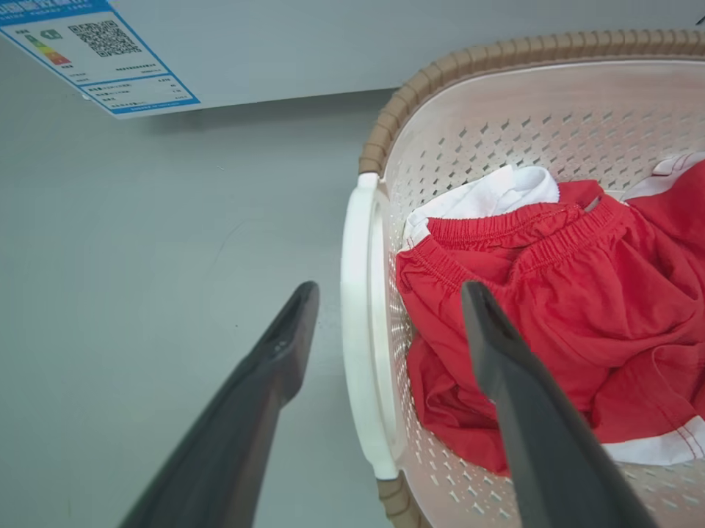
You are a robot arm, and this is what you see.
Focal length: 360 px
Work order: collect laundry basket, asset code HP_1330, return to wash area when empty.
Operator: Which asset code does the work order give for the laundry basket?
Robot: HP_1330
Operator: Check: the white handle at [359, 330] nearer than 80 millimeters to camera? True or false?
Robot: false
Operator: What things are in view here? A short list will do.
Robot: Basket, red and white clothes, gripper fingers, white panel with a label, floor
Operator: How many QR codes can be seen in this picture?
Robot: There is one QR code.
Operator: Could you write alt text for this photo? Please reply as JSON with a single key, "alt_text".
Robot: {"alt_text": "A gripper's two dark fingers reach over a pale perforated basket holding red and white clothes on a grey-green floor."}
